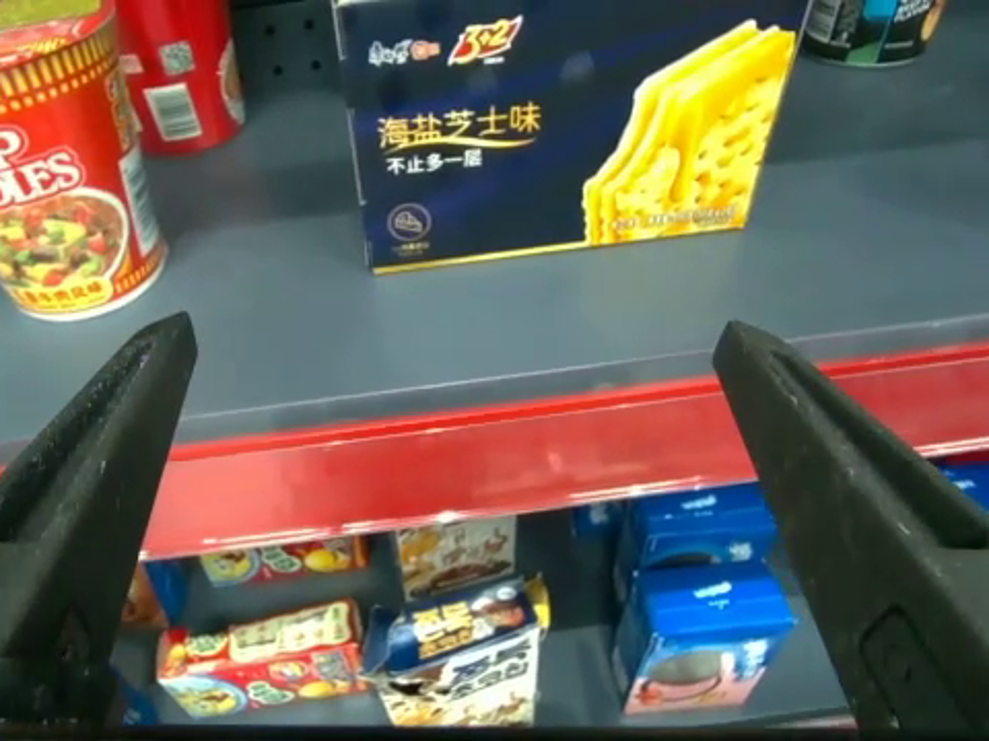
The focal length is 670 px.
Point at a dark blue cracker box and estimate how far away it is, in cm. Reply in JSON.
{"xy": [985, 480], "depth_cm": 52.8}
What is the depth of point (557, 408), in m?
0.232
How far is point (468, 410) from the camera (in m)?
0.233
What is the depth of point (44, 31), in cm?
21.8
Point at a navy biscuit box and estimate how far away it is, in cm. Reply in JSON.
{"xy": [563, 120], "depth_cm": 24.7}
